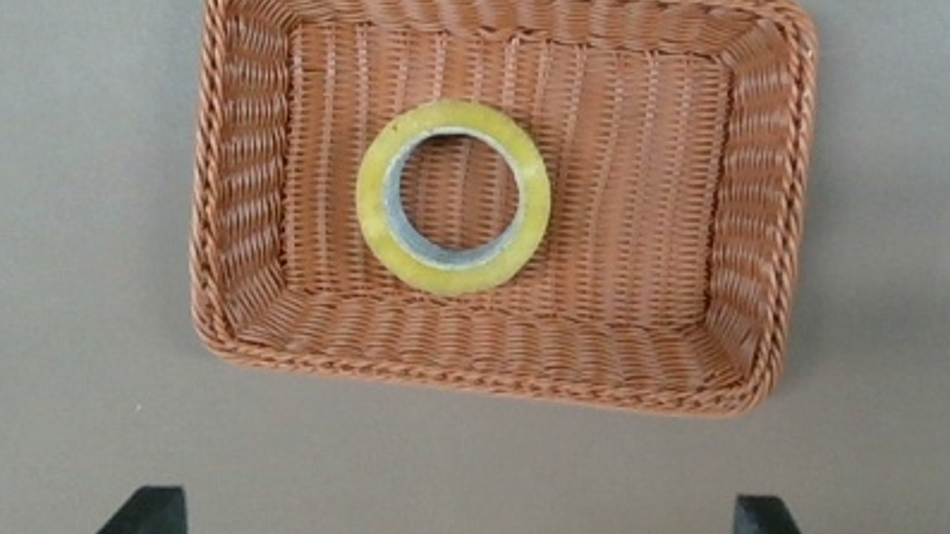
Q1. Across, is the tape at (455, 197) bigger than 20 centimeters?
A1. No.

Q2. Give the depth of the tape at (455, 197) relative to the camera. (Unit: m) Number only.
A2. 0.587

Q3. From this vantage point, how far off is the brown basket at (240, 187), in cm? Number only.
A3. 55.4

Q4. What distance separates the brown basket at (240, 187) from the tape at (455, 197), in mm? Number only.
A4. 131

